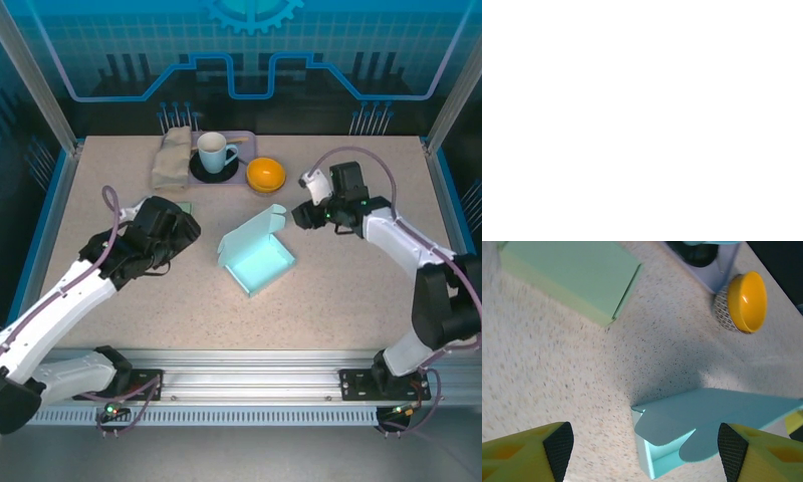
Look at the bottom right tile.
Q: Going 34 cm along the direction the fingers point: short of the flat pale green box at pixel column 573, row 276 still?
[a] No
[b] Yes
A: [a]
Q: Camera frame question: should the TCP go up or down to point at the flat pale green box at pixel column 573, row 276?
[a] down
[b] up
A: [b]
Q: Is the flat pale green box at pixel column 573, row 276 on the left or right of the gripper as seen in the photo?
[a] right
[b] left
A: [b]
